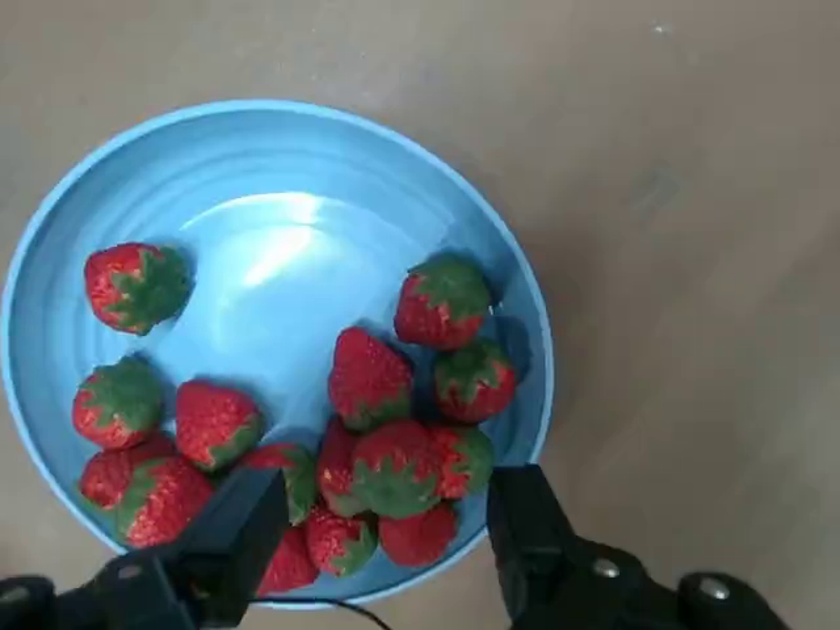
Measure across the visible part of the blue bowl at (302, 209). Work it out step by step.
Actual size ≈ 12.9 cm
Edges: (221, 102), (294, 437)
Size in the image = sqrt((294 - 221)^2 + (437 - 102)^2) = 343 px
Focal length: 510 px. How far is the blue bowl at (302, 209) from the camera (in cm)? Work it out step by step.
Distance from the camera = focal length * actual size / size in the image = 510 * 12.9 / 343 = 19.2 cm
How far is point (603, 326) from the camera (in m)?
0.208
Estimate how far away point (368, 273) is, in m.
0.195
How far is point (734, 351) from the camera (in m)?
0.212
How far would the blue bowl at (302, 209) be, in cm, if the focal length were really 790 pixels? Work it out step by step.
Distance from the camera = focal length * actual size / size in the image = 790 * 12.9 / 343 = 29.7 cm
